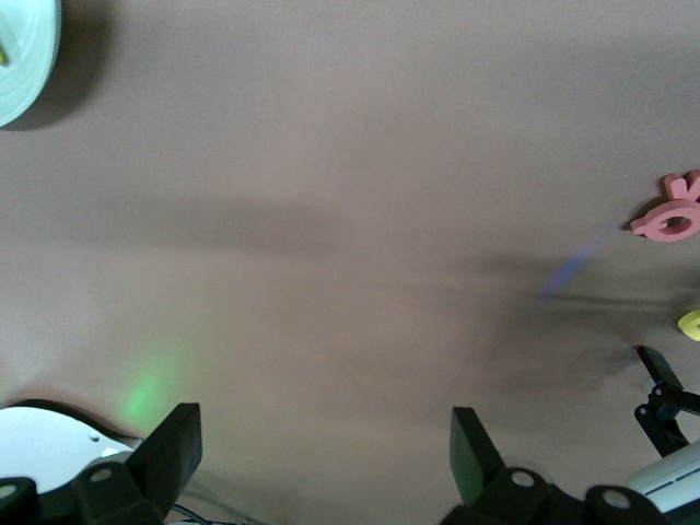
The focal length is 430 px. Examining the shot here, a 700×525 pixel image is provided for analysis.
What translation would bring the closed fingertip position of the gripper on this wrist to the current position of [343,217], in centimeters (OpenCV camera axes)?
(0.4, -9.7, 13.2)

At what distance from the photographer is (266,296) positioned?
1.127ft

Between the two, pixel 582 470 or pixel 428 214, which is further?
pixel 582 470

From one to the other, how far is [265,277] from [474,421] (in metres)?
0.23

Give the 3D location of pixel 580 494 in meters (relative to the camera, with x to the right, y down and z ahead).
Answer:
(0.267, 0.268, 0.494)

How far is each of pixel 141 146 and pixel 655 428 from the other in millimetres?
420

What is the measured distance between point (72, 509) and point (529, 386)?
37.4 centimetres

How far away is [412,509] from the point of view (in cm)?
53.9

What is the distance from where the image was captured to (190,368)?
401 millimetres

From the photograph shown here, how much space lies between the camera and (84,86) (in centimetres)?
25.4

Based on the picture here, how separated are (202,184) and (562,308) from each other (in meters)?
0.29

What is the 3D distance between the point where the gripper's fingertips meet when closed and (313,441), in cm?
32.5

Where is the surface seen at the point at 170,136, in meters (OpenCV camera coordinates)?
(-0.117, -0.084, 0.269)

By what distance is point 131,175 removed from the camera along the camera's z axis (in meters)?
0.29

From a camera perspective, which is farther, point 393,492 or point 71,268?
point 393,492

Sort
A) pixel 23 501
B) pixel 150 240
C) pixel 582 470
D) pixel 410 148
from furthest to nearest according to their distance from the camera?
pixel 582 470 → pixel 150 240 → pixel 410 148 → pixel 23 501

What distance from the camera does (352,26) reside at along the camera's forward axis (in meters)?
0.23

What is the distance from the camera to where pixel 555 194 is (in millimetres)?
278

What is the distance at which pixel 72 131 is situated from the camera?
0.890ft

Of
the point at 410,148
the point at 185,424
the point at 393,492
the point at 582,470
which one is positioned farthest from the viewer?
the point at 393,492

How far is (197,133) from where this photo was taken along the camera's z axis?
0.877 feet

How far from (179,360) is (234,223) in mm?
168

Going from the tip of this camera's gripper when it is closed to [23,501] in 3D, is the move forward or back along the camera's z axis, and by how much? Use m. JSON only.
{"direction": "back", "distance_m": 0.070}

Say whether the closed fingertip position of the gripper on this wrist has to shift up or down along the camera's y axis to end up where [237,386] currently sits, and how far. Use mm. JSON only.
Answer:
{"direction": "down", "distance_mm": 55}

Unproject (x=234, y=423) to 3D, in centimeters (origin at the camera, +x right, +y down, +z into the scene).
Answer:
(-12.7, 16.7, 45.0)

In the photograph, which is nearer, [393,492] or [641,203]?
[641,203]

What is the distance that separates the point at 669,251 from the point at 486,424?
232 mm
